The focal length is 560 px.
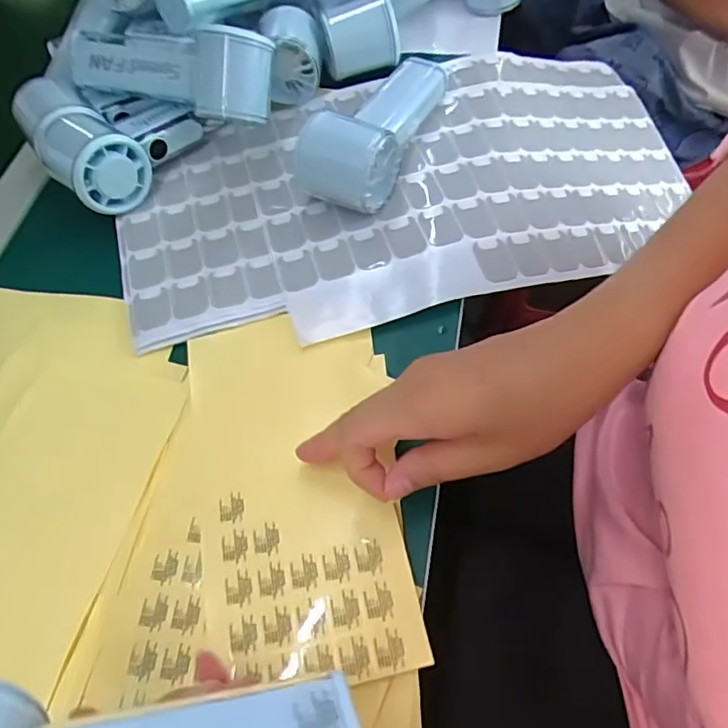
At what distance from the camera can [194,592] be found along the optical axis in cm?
28.6

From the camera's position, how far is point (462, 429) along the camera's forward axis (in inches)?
9.32

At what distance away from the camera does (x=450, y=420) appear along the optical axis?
23.7cm

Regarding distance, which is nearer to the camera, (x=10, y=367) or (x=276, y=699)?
(x=276, y=699)

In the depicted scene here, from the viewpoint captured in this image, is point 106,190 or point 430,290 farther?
point 106,190

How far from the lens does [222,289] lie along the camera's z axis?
38.8 centimetres

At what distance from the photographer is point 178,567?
293 mm

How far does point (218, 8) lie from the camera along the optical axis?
44.6cm

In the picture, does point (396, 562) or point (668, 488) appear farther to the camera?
point (396, 562)

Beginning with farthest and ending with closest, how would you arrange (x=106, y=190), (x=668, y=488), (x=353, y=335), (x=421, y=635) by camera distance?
(x=106, y=190)
(x=353, y=335)
(x=421, y=635)
(x=668, y=488)

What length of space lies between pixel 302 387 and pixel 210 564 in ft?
0.373

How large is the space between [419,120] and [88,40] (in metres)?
0.262

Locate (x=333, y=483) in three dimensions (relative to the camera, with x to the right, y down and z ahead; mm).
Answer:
(-17, 67, 313)

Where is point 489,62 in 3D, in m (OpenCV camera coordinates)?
(0.107, -0.258, 0.478)

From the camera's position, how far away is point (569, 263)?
0.397 metres

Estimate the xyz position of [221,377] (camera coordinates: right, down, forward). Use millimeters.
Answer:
(-90, 9, 352)

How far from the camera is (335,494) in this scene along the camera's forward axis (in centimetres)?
31.0

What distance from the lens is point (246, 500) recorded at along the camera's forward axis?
1.018 ft

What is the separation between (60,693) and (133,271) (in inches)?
10.31

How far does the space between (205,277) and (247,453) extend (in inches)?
5.50

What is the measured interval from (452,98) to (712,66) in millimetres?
401

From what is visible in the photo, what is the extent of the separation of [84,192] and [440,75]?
28.1 cm

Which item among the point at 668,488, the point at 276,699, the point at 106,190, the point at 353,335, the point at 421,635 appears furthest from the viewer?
the point at 106,190
